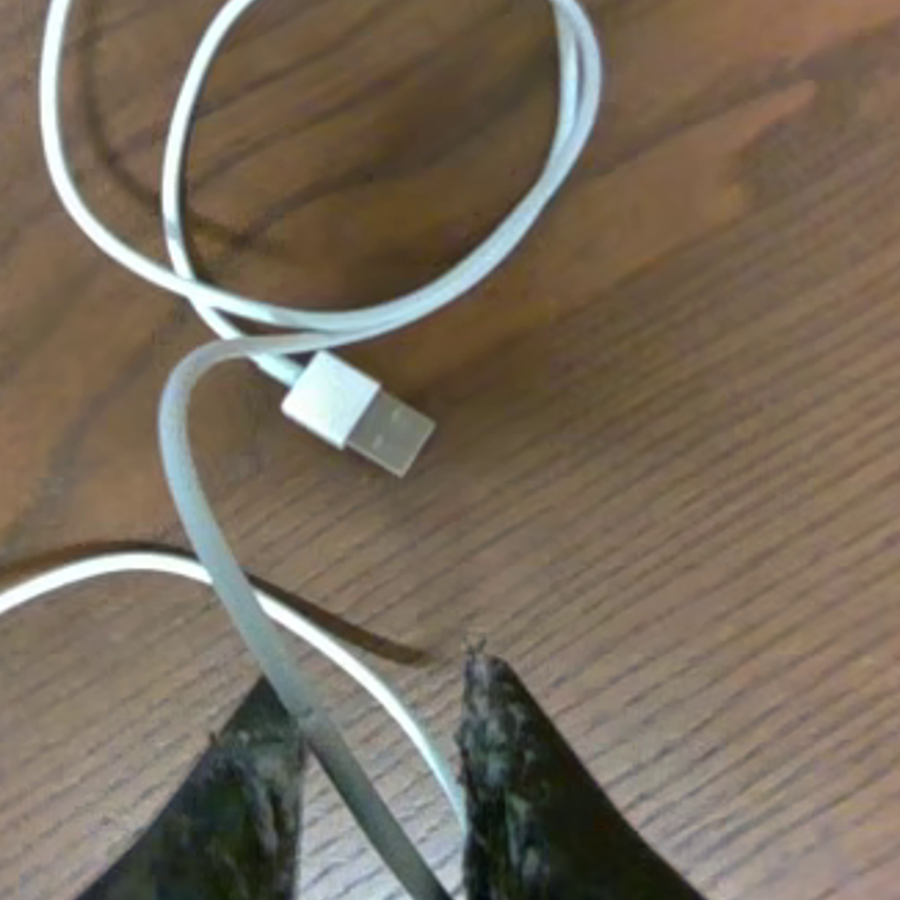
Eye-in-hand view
How far must the fingertips go to be at the white USB plug? No need to be exact. Distance from the claw tips to the white USB plug is estimated at 84 millimetres.
